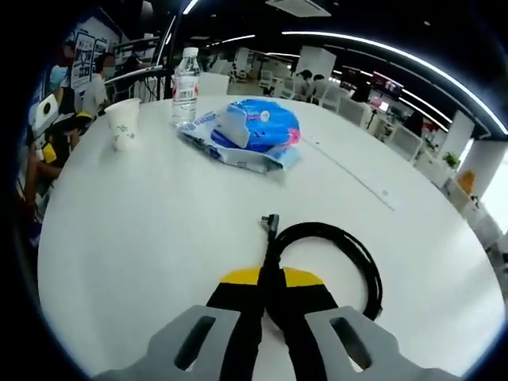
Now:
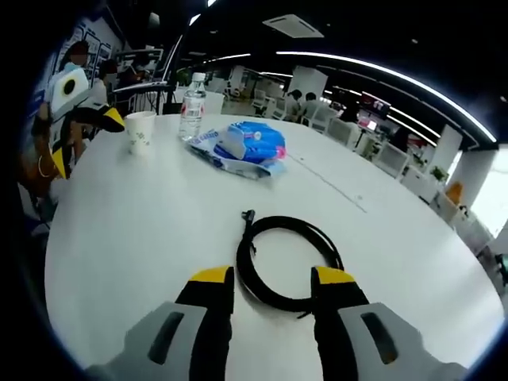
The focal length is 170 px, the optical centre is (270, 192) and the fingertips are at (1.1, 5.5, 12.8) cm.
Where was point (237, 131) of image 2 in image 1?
[239, 111]
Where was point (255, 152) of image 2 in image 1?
[261, 138]
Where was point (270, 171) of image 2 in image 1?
[281, 162]
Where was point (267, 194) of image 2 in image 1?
[279, 192]
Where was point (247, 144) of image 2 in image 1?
[251, 127]
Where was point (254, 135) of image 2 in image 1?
[260, 116]
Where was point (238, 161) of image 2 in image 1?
[240, 150]
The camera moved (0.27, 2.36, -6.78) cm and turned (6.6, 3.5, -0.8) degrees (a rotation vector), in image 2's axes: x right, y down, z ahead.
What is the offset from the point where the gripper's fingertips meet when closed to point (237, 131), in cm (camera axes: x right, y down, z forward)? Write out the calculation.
Same point in image 1: (239, 111)
Lens distortion: small
With the camera's turn undone = (239, 111) rotated by (-6.6, -3.5, 0.8) degrees = (231, 133)
Parallax in x = 231 - 237 = -6 px, too small to triangulate
Estimated depth ≈ 31.2 cm
Right of the camera ≈ -6.5 cm
Down from the camera ≈ -11.9 cm
From the fingertips = (right, down, depth) - fingertips = (-6.5, -11.9, 31.2) - (1.1, 5.5, 12.8) = (-7.6, -17.4, 18.4) cm
Between the fingers? no
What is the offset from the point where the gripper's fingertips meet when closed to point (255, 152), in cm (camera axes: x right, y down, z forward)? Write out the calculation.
Same point in image 1: (261, 138)
Lens distortion: small
With the camera's turn undone = (261, 138) rotated by (-6.6, -3.5, 0.8) degrees = (252, 158)
Parallax in y = 158 - 152 = 6 px, too small to triangulate
Estimated depth ≈ 32.4 cm
Right of the camera ≈ -3.0 cm
Down from the camera ≈ -7.7 cm
From the fingertips = (right, down, depth) - fingertips = (-3.0, -7.7, 32.4) - (1.1, 5.5, 12.8) = (-4.1, -13.2, 19.6) cm
Between the fingers? no
